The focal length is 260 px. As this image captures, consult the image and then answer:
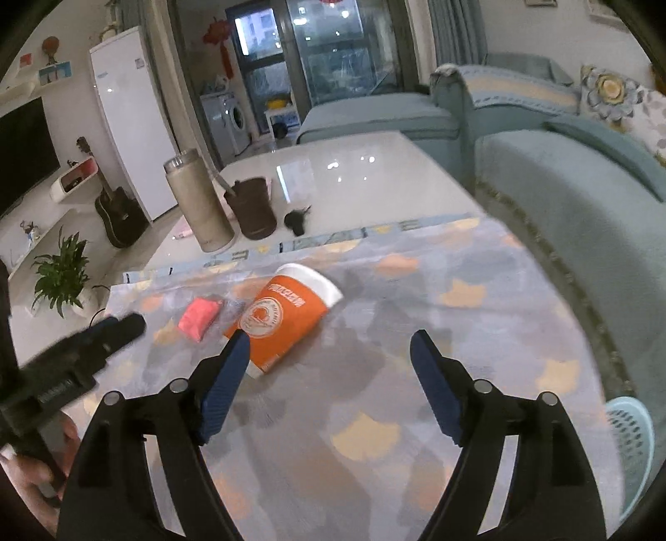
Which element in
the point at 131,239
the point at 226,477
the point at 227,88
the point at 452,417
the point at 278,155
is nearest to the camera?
the point at 452,417

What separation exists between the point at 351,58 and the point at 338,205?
2160 mm

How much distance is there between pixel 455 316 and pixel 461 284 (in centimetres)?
4.8

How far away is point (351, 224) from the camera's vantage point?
1.357 ft

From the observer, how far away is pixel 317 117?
113.1cm

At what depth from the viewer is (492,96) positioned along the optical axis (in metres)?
0.64

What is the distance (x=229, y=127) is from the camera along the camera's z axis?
2544 millimetres

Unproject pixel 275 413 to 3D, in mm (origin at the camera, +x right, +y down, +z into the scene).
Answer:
(-53, 131, 207)

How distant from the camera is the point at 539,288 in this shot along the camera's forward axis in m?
0.24

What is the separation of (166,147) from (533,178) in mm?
2223

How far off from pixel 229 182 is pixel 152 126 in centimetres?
144.7

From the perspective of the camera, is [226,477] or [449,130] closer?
[226,477]

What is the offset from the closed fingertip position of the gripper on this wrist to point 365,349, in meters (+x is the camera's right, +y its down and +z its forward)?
(0.030, 0.041, 0.114)

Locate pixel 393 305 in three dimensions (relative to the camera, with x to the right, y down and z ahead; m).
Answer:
(0.066, 0.038, 0.276)

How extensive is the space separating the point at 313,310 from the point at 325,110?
1437 millimetres

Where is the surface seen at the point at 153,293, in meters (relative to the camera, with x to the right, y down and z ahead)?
(-0.317, 0.040, 0.372)

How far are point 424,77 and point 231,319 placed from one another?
2.29 m

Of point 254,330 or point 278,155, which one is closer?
point 254,330

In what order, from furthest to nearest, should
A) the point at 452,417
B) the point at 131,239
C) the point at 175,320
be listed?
the point at 131,239
the point at 175,320
the point at 452,417

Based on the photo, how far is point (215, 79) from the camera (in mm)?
2387

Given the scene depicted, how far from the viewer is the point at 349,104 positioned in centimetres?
132.1

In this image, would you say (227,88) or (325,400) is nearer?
(325,400)

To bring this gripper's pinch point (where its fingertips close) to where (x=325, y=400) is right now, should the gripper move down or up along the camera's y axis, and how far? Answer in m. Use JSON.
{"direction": "down", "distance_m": 0.080}

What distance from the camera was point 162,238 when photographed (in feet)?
4.89

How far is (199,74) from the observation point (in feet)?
7.12

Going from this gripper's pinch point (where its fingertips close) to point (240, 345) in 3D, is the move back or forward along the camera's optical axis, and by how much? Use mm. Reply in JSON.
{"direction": "back", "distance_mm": 27}

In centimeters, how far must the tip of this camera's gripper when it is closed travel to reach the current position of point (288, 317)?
11.1
